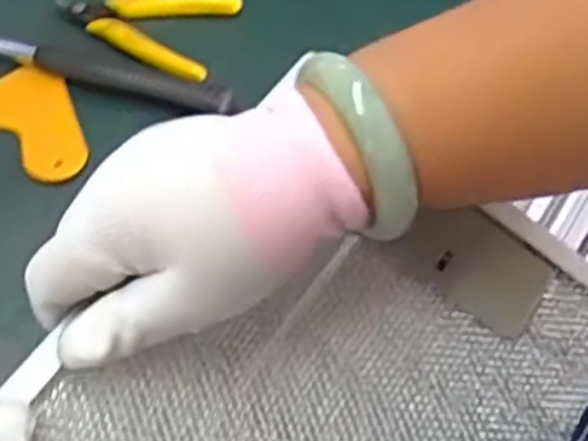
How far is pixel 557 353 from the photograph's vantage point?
36.6cm

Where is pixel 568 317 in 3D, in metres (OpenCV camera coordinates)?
(0.119, 0.044, 0.374)

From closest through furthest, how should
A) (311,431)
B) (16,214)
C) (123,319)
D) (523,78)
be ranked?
(123,319) → (523,78) → (311,431) → (16,214)

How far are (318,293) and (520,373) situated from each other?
9.3 centimetres

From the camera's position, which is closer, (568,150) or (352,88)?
(352,88)

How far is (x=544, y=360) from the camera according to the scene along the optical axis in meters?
0.363

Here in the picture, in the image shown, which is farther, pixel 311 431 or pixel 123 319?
pixel 311 431

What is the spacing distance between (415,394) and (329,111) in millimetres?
141

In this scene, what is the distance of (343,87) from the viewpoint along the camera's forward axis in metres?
0.297

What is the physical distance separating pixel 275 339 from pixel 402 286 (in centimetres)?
6.0

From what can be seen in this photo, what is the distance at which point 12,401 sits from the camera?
0.282m

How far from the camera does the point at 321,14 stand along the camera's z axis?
2.091 feet

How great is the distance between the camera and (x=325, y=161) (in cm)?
28.8

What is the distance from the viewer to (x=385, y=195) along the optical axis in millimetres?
297

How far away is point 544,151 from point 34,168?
29.6cm

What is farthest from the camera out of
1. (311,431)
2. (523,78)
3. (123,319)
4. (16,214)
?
(16,214)

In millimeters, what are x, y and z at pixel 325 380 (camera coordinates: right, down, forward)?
(14, 72, 364)

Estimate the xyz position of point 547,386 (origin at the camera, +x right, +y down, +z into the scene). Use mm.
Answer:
(107, 72, 360)

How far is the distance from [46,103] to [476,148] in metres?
0.298

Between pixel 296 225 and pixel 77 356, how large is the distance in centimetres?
9.3

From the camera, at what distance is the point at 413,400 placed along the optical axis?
36.4 centimetres

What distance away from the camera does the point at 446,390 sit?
0.364 metres
